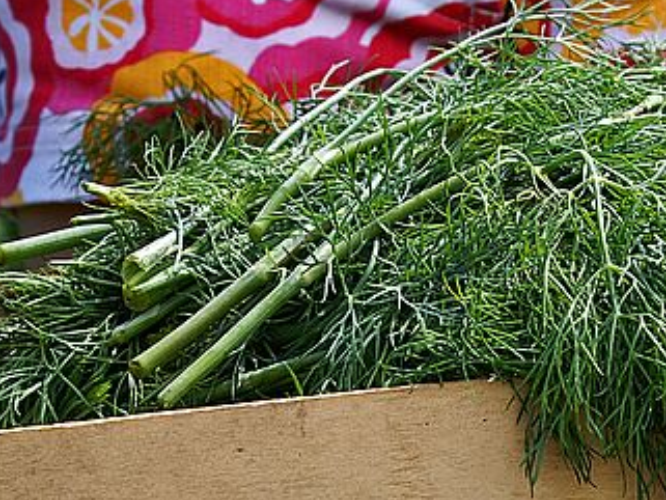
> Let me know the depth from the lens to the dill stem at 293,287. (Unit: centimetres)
About 83.4 cm from the camera.
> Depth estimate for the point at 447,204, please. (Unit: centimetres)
I'd say 85.6 cm.
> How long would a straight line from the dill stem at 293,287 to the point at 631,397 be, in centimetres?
10.1 cm
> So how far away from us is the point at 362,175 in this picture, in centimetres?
I'd estimate 87.0 cm.
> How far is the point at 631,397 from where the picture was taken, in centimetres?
81.2 cm, roughly.
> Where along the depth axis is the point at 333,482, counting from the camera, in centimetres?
81.8 cm.
